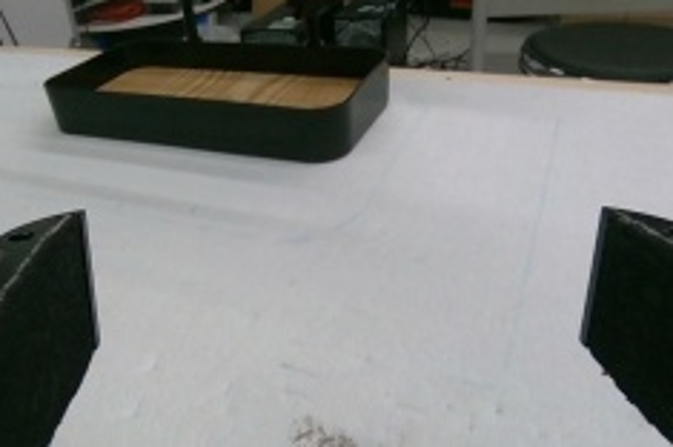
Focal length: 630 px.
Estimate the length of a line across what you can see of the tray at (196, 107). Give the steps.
Actual span: about 19.6 cm
Opposite edges: (49, 94), (381, 106)
Span in pixels = sqrt((381 - 49)^2 + (106 - 94)^2) = 332 px
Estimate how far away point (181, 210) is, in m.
0.292
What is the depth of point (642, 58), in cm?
100.1
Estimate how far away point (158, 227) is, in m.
0.281
